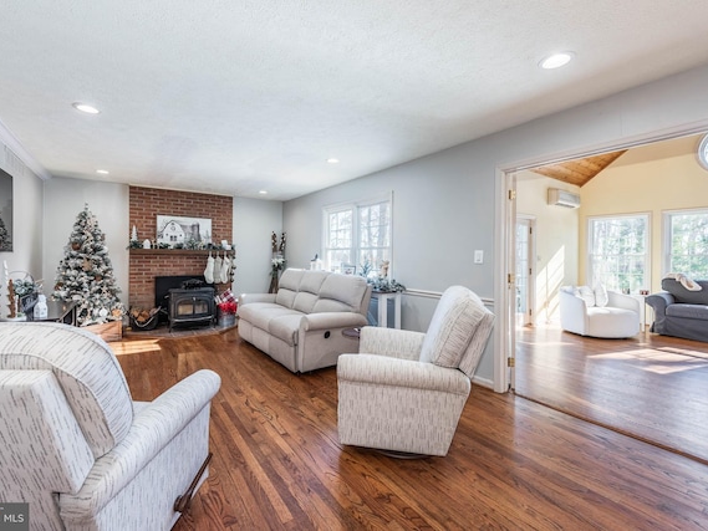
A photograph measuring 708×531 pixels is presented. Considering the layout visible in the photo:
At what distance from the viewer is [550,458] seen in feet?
6.91

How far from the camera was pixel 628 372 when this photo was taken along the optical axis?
148 inches

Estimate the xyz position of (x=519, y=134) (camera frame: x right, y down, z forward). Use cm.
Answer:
(140, -111, 302)

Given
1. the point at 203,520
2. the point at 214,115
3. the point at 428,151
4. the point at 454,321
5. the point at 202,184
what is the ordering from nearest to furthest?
the point at 203,520 < the point at 454,321 < the point at 214,115 < the point at 428,151 < the point at 202,184

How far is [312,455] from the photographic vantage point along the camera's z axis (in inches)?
80.8

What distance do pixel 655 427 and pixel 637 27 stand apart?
2.53 m

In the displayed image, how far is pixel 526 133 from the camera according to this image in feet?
9.74

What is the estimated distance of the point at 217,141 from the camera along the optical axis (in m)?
3.36

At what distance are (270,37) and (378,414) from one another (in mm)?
2133

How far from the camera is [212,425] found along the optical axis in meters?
2.37

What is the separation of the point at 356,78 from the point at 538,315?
578 cm

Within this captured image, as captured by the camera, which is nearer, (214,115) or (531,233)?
(214,115)

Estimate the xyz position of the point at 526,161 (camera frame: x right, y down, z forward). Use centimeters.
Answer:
(143, -87, 296)

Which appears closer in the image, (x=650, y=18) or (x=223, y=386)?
(x=650, y=18)

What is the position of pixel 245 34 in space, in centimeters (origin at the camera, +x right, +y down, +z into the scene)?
(-56, -119, 176)

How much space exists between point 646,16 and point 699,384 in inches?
135

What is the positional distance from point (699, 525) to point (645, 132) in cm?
217

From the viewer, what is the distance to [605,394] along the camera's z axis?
10.3ft

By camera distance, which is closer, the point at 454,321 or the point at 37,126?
the point at 454,321

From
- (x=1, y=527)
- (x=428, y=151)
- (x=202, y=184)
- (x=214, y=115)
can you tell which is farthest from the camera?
(x=202, y=184)

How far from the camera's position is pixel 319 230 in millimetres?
5864

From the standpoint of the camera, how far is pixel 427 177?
3.89 m

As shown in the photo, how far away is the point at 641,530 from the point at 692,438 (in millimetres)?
1279
